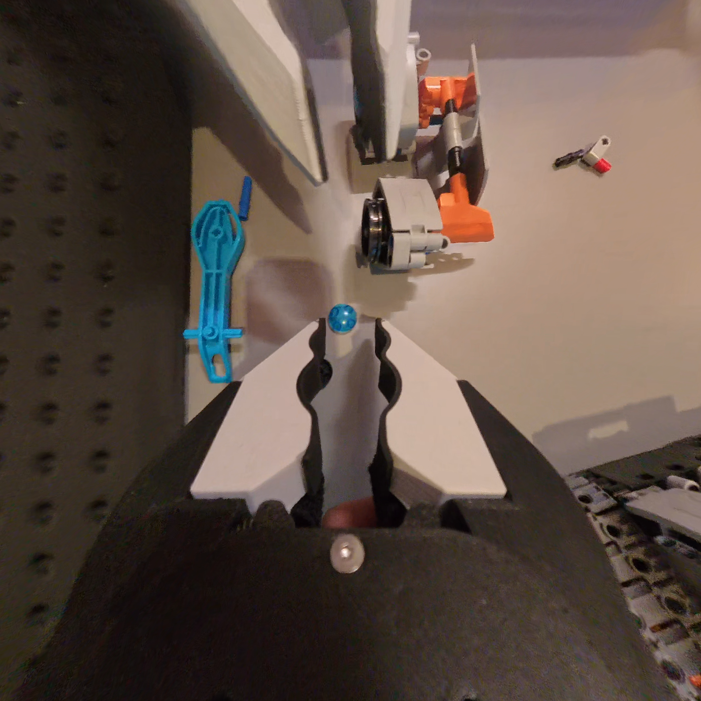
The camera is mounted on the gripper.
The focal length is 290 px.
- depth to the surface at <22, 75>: 143 millimeters
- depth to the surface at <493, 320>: 173 millimeters
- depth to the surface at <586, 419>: 172 millimeters
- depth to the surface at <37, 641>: 126 millimeters
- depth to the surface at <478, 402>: 86 millimeters
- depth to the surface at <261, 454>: 70 millimeters
